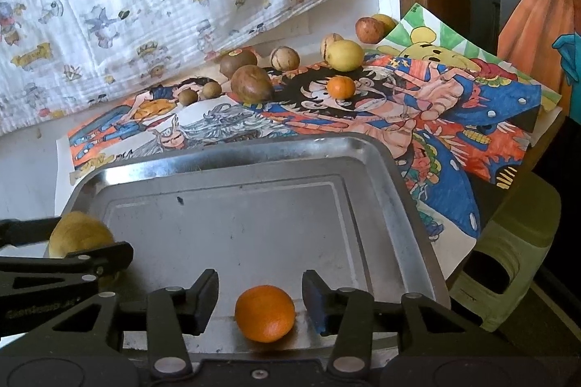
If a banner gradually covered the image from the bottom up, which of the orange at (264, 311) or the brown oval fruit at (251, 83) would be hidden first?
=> the orange
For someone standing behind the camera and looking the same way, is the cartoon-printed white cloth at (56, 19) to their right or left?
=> left
